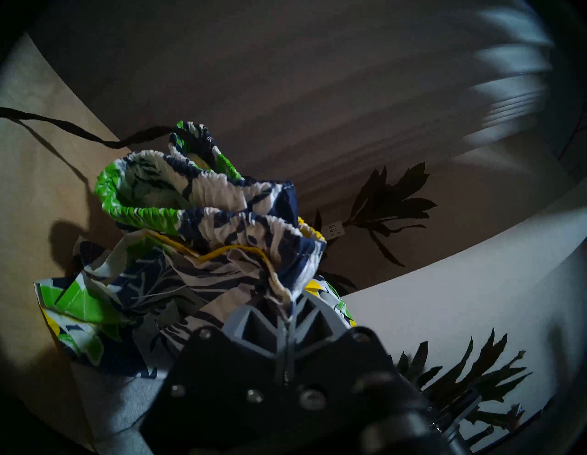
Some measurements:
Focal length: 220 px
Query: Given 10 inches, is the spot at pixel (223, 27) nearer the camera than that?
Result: No.
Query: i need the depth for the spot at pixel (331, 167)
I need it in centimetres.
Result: Depth: 112 centimetres.
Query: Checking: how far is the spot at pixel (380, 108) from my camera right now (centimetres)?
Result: Approximately 90 centimetres.
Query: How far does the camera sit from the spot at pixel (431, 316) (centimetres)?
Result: Roughly 62 centimetres.
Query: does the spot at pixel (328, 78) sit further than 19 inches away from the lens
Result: Yes.
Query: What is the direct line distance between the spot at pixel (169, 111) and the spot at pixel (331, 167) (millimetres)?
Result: Around 751 millimetres, point to point.
